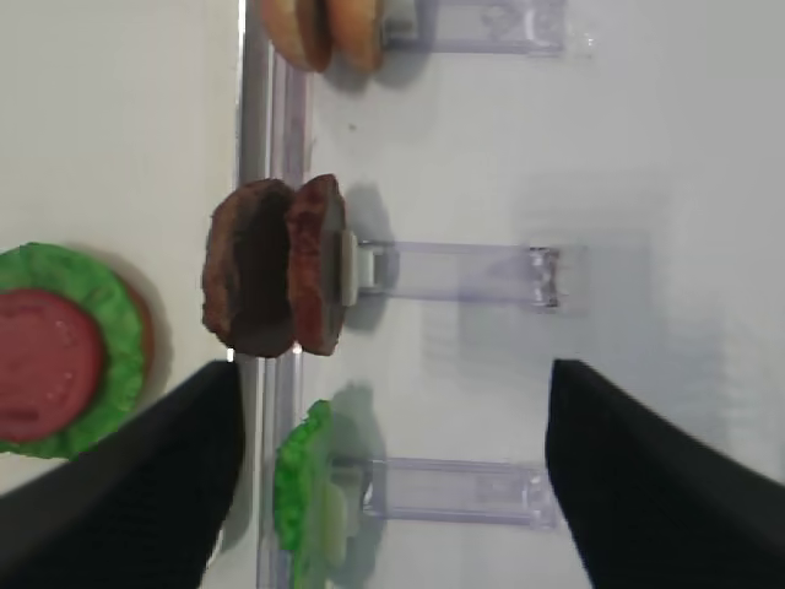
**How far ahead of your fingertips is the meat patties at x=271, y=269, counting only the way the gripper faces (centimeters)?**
17.4

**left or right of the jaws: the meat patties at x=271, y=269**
left

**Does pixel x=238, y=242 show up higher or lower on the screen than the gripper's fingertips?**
higher

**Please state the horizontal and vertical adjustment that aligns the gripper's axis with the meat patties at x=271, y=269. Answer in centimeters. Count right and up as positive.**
-6.0, -3.9

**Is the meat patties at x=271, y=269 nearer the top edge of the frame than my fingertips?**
yes

